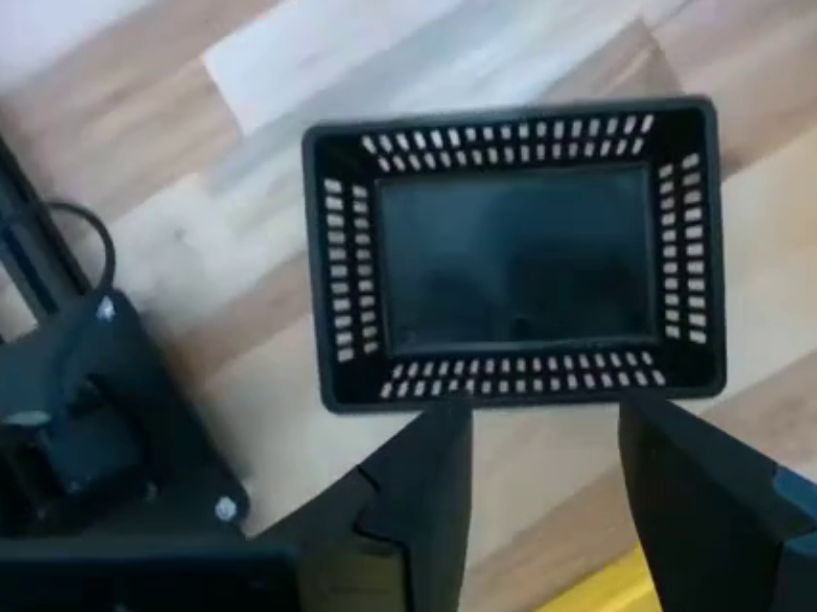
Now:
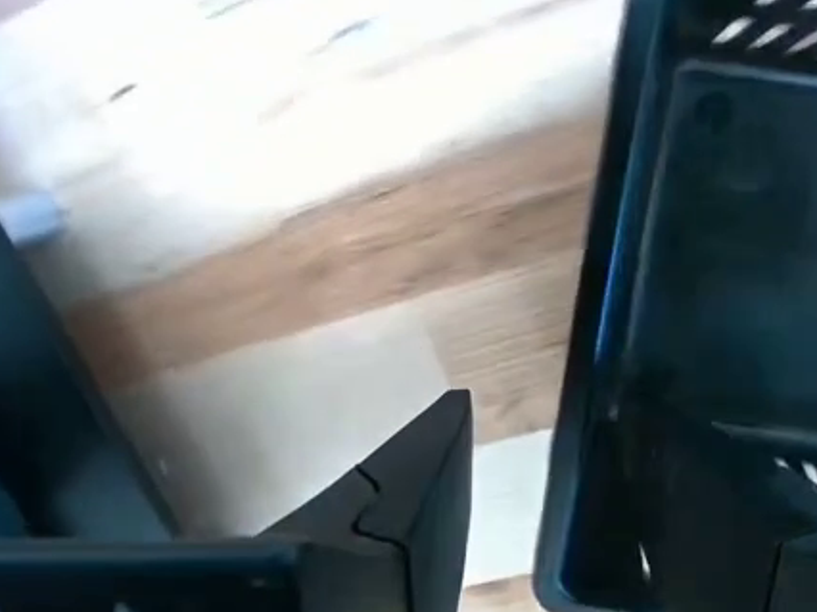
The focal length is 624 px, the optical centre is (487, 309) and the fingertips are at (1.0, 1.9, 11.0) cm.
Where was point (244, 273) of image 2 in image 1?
[243, 312]
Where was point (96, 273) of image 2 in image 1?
[171, 329]
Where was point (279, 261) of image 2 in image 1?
[259, 302]
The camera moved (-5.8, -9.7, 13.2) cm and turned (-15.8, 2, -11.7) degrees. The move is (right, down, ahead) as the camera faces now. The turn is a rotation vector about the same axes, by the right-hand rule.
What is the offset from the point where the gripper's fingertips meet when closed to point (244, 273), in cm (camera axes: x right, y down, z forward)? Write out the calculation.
In image 1: (243, 312)
Lens distortion: small
With the camera's turn undone = (243, 312) rotated by (15.8, -2, 11.7) degrees = (228, 79)
Parallax in y = 79 - 273 = -194 px
Pixels from centre = 79 - 309 = -230 px
Depth = (focal length * move down - pixels from centre * move ahead) / parallax = (624 * (-9.7) - (-230) * 13.2) / (-194) = (-6052.8 - (-3036)) / (-194) = -3016.8 / (-194) = 15.6 cm
Right of the camera = (x - centre x) * depth / focal length = (244 - 487) * 15.6 / 624 = -6.1 cm
Down from the camera = (y - centre y) * depth / focal length = (273 - 309) * 15.6 / 624 = -0.9 cm
Offset = (right, down, depth) - fingertips = (-6.1, -0.9, 15.6) - (1.0, 1.9, 11.0) = (-7.1, -2.8, 4.6) cm
Between the fingers? no
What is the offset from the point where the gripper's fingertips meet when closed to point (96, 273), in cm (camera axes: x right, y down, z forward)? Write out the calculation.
In image 1: (171, 329)
Lens distortion: small
With the camera's turn undone = (171, 329) rotated by (15.8, -2, 11.7) degrees = (149, 81)
Parallax in y = 81 - 273 = -192 px
Pixels from centre = 81 - 309 = -228 px
Depth = (focal length * move down - pixels from centre * move ahead) / parallax = (624 * (-9.7) - (-228) * 13.2) / (-192) = (-6052.8 - (-3009.6)) / (-192) = -3043.2 / (-192) = 15.8 cm
Right of the camera = (x - centre x) * depth / focal length = (96 - 487) * 15.8 / 624 = -9.9 cm
Down from the camera = (y - centre y) * depth / focal length = (273 - 309) * 15.8 / 624 = -0.9 cm
Offset = (right, down, depth) - fingertips = (-9.9, -0.9, 15.8) - (1.0, 1.9, 11.0) = (-10.9, -2.8, 4.8) cm
Between the fingers? no
